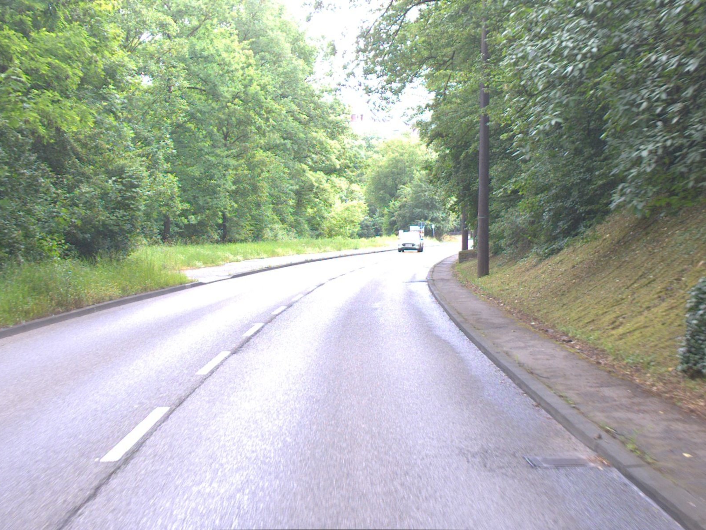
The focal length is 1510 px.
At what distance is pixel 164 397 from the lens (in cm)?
1403

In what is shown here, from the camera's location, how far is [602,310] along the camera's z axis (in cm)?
2202

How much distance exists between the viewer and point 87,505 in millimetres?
8481

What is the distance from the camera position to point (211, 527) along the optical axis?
796 centimetres

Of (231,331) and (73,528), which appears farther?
(231,331)

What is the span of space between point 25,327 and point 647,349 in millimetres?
9487

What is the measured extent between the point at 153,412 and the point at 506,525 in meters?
5.35

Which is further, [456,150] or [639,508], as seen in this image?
[456,150]

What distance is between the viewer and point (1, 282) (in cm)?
2477

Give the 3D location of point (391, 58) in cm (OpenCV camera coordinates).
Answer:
(119, -642, 4727)

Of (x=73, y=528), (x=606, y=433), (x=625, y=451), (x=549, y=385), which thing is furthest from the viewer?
(x=549, y=385)

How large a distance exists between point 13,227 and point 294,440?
15.0m

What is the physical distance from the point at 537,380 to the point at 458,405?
5.76 ft

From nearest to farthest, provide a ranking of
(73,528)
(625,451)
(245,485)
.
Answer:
(73,528), (245,485), (625,451)

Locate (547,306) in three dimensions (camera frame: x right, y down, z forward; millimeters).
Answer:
(3496, 744, 27169)

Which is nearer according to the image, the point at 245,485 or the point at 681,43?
the point at 245,485

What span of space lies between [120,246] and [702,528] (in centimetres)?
3316

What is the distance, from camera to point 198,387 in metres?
15.0

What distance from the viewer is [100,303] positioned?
28.1 metres

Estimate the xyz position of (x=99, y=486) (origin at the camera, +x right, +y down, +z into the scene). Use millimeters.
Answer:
(-1520, 1318, 9069)

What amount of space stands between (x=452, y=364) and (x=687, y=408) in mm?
6038

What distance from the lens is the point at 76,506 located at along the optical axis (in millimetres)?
8414

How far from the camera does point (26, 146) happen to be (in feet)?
86.6
